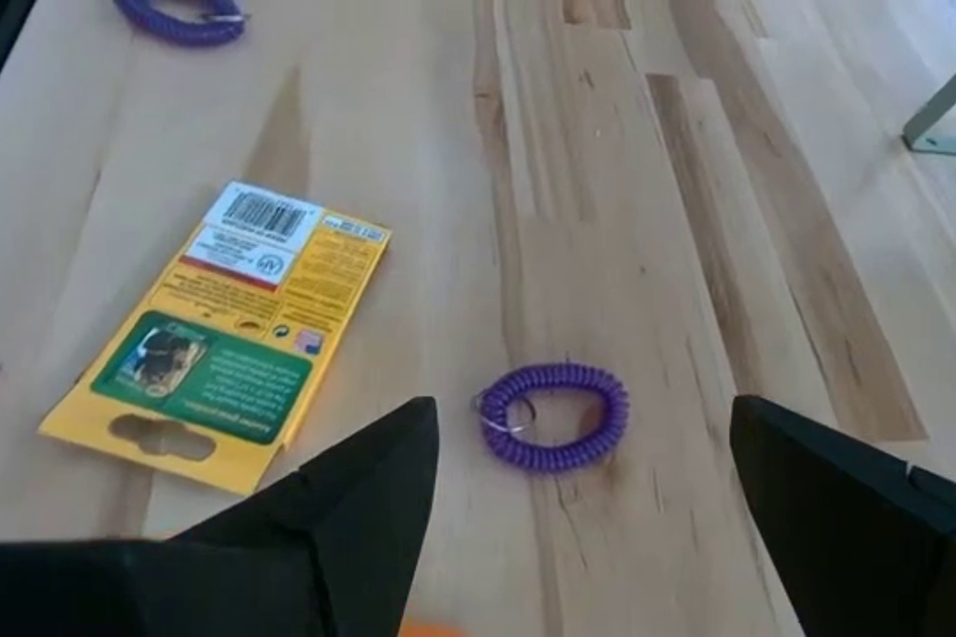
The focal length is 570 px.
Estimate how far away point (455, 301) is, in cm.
24.1
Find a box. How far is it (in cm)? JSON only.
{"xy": [186, 400], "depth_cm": 19.0}
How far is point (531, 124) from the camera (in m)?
0.300
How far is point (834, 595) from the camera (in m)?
0.076
